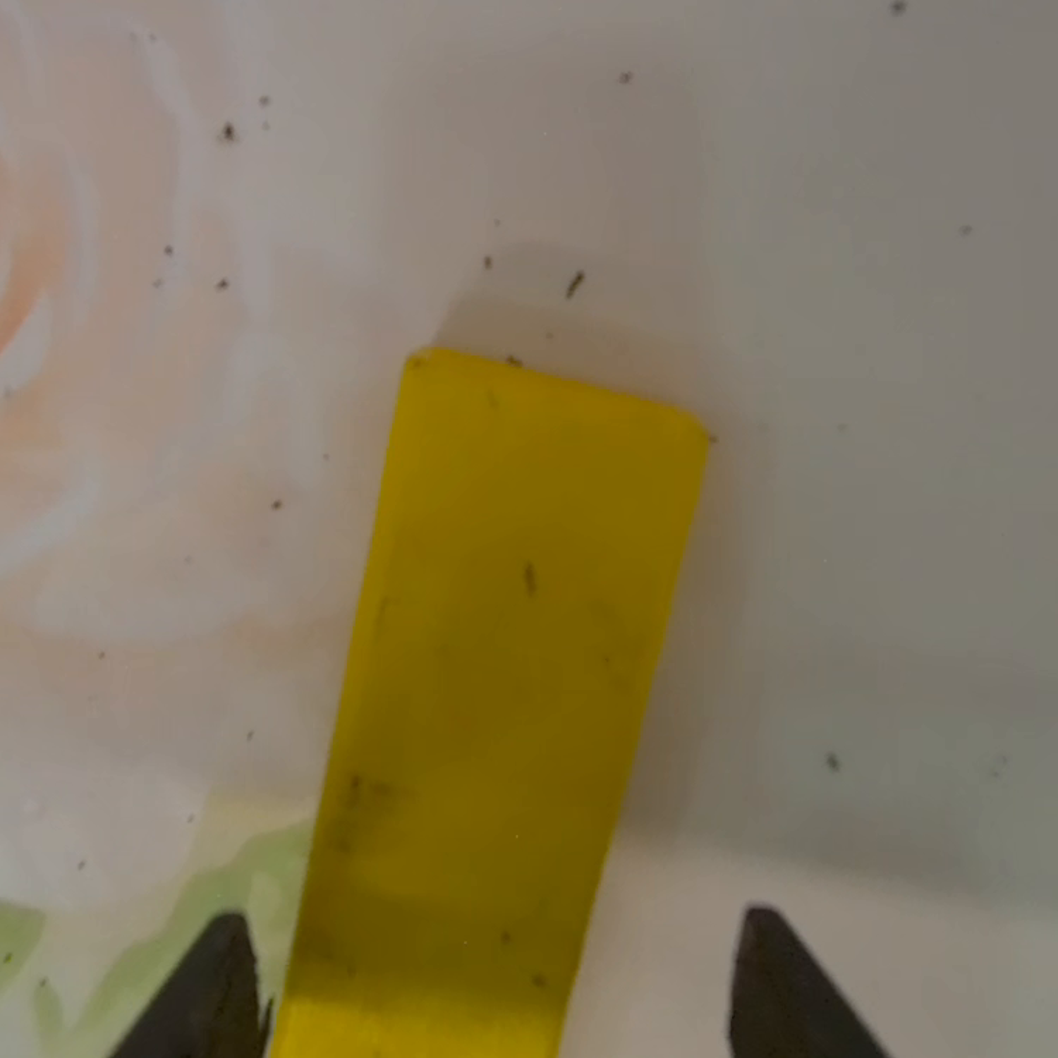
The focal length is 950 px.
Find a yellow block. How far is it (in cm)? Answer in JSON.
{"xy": [539, 476], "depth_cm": 9.9}
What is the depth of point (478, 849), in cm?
10.2
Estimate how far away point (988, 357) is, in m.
0.103
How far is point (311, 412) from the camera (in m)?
0.110
